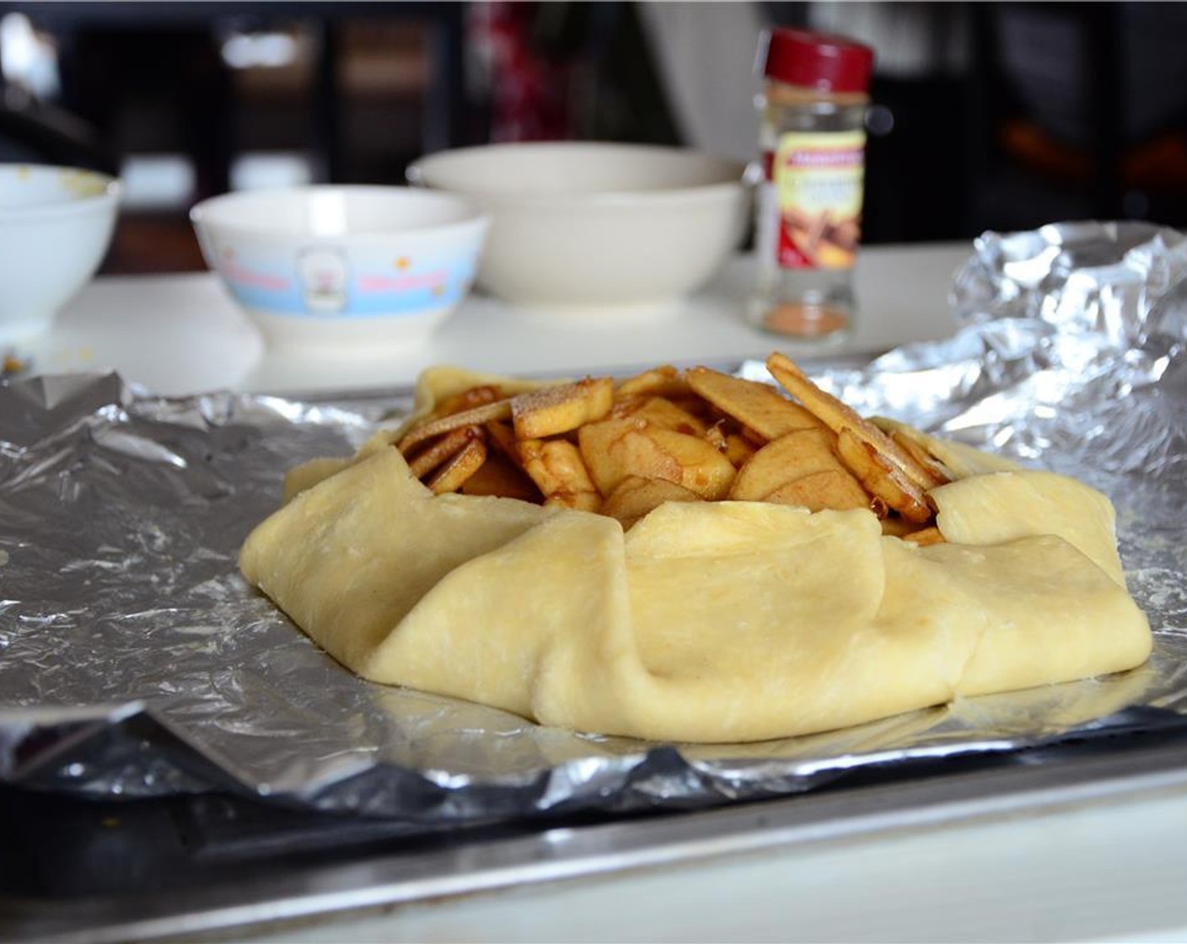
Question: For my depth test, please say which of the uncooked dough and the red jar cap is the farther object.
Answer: red jar cap

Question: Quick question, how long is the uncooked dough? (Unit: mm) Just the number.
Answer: 250

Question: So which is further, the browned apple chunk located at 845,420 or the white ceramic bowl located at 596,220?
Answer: white ceramic bowl

